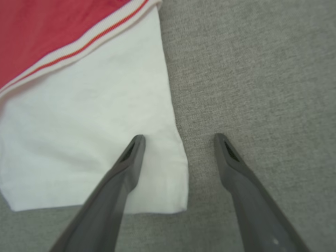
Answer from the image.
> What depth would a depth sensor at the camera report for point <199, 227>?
91 millimetres.
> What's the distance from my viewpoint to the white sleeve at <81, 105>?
114 millimetres.
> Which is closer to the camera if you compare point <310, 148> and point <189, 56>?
Point <310, 148>.
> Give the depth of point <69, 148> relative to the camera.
110 millimetres.
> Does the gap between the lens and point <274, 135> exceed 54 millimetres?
Yes.
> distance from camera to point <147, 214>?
98 millimetres.
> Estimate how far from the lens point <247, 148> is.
88 millimetres.
